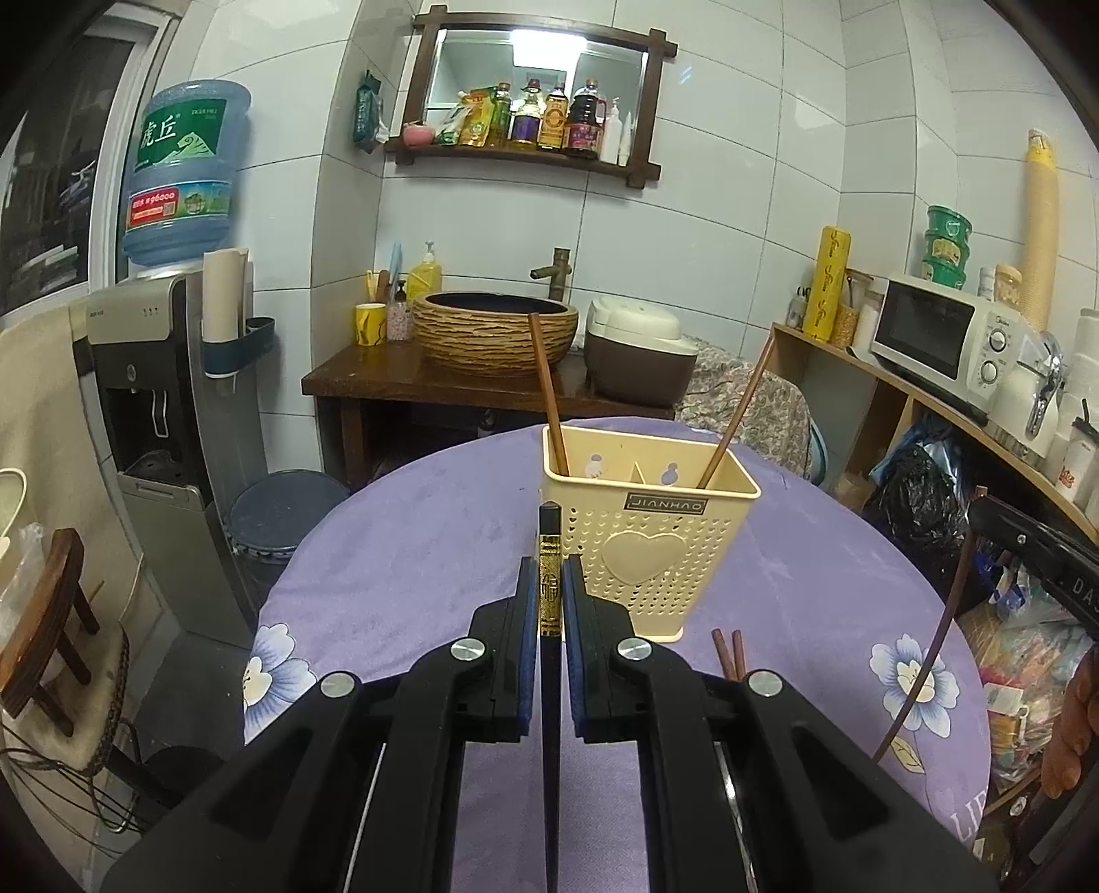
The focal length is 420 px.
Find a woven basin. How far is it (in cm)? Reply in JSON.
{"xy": [474, 333], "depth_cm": 78.0}
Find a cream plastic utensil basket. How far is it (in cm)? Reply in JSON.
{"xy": [650, 538], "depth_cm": 25.8}
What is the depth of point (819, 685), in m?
0.28
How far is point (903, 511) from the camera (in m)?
0.62
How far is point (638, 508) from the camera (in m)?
0.25
